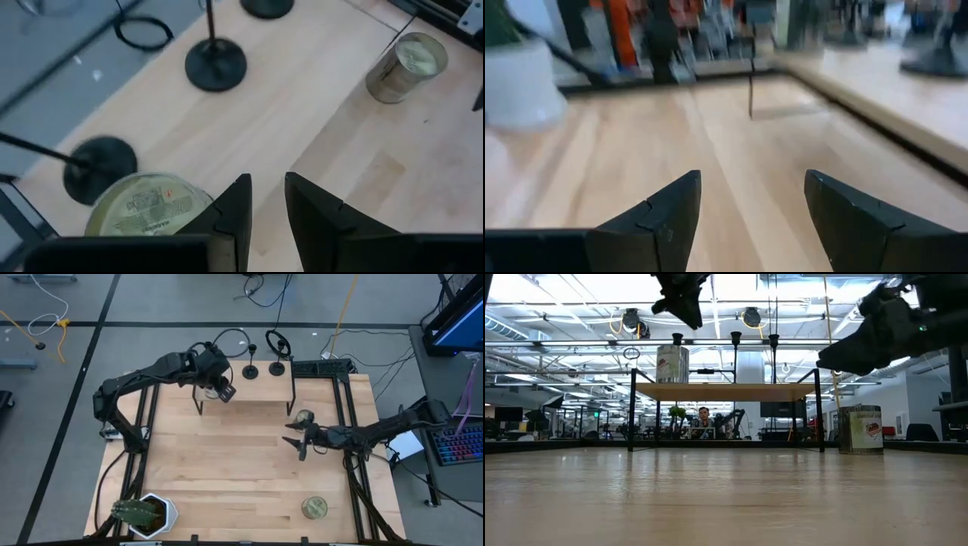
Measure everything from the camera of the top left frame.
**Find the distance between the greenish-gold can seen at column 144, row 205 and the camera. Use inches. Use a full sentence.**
The camera is separated from the greenish-gold can seen at column 144, row 205 by 5.9 in.

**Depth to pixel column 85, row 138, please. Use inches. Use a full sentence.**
The estimated depth of pixel column 85, row 138 from the camera is 9.8 in.

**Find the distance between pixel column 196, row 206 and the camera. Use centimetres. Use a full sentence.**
The camera sees pixel column 196, row 206 at a depth of 14.8 cm.

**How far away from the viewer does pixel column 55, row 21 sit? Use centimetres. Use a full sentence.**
In camera coordinates, pixel column 55, row 21 has a depth of 148.3 cm.

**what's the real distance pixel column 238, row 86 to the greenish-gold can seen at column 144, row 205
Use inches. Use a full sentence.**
In the real scene, pixel column 238, row 86 and the greenish-gold can seen at column 144, row 205 are separated by 6.4 in, point to point.

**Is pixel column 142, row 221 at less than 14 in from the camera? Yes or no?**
Yes

